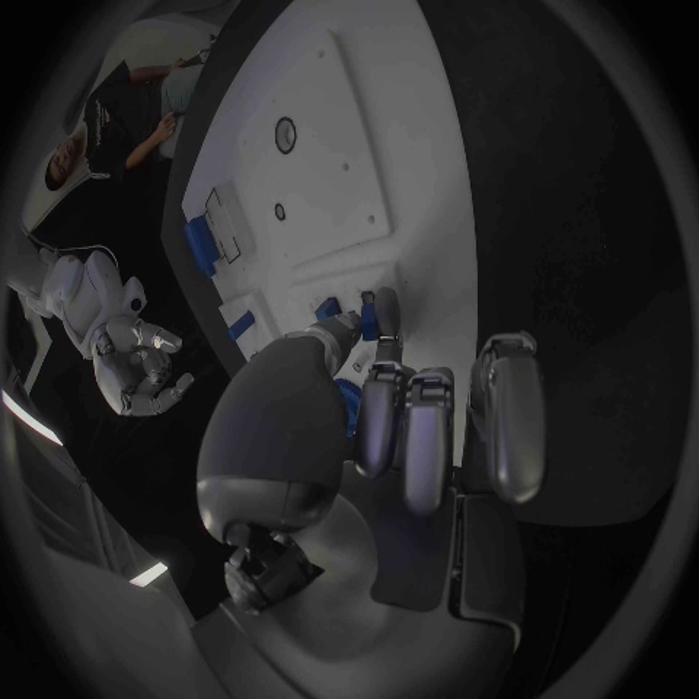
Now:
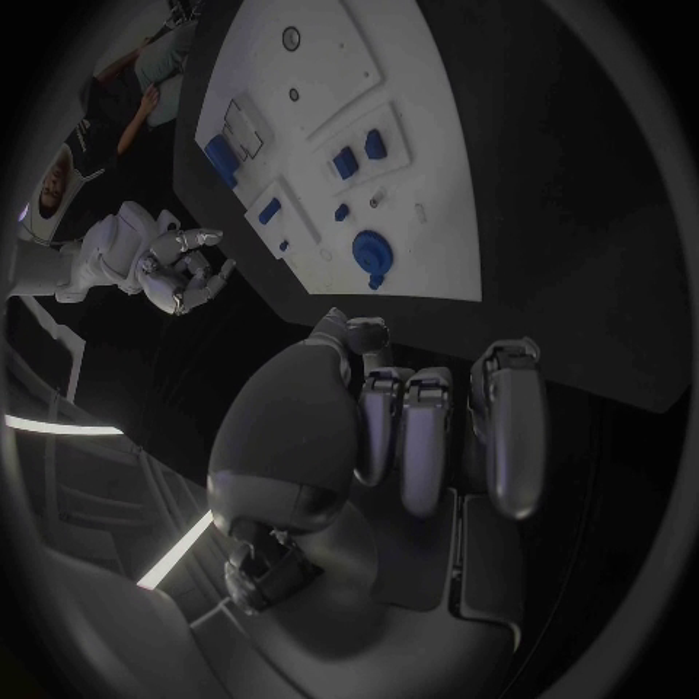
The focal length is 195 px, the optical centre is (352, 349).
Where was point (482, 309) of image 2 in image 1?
[463, 470]
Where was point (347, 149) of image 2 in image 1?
[334, 300]
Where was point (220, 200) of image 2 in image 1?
[200, 277]
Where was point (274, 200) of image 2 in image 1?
[249, 313]
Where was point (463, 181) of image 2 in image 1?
[466, 367]
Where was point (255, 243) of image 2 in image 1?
[229, 336]
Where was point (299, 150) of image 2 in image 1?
[280, 274]
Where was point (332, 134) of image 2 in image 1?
[319, 273]
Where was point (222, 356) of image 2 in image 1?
[183, 419]
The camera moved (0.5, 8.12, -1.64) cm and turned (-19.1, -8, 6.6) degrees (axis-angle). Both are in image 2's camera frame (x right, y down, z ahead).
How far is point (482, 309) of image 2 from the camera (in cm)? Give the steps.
Same point in image 1: (463, 470)
Lens distortion: too large to triangulate
Depth ≈ 23.6 cm
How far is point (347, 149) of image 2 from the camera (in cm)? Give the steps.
Same point in image 1: (334, 300)
Lens distortion: too large to triangulate
Depth ≈ 16.0 cm
